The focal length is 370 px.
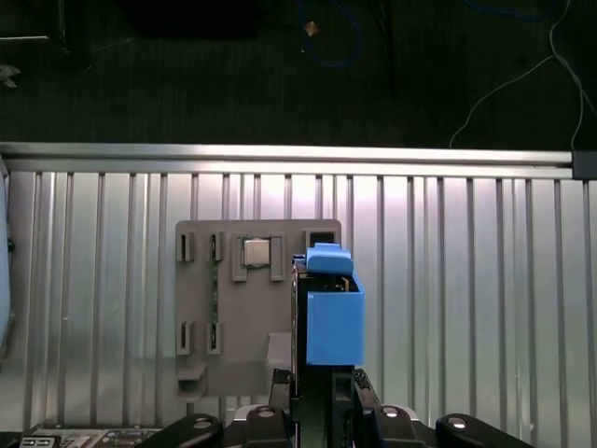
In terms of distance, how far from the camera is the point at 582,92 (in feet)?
4.395

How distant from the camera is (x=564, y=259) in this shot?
479mm

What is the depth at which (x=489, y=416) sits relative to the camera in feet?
1.525

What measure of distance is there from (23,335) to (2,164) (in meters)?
0.208

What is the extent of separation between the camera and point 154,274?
458mm

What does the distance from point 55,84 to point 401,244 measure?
136.0cm

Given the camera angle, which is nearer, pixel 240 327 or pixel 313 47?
pixel 240 327

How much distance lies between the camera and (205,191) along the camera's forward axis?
46.6cm

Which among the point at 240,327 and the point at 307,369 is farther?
the point at 240,327

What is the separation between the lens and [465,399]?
0.465 metres

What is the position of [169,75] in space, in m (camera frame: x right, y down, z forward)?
(-0.450, -0.532, 1.275)

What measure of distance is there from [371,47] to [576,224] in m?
1.045

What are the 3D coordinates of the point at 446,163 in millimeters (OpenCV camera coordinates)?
(194, -85, 483)

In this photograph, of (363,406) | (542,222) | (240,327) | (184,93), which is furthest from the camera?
(184,93)

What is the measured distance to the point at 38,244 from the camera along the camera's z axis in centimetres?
45.5

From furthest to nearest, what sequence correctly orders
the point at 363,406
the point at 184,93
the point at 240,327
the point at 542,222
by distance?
1. the point at 184,93
2. the point at 542,222
3. the point at 240,327
4. the point at 363,406

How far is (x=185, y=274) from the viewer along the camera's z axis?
17.76 inches

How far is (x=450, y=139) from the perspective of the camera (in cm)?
130.2

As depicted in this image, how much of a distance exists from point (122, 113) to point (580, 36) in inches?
66.38

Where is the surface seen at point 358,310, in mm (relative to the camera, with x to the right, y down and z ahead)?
(21, 28, 127)

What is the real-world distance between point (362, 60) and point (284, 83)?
288mm

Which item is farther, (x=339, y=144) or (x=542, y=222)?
(x=339, y=144)

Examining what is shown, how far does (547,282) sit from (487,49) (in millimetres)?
1177
